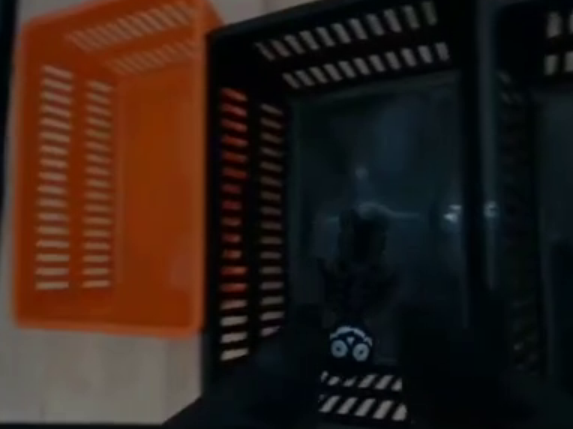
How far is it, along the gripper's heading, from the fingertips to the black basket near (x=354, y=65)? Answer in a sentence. Along where the gripper points, the separation between its tips and the black basket near (x=354, y=65) is 5 in.
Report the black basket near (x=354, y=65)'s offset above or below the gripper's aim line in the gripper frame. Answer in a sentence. The up/down offset of the black basket near (x=354, y=65) from the tool axis, in the gripper's own frame, is 2 in up.
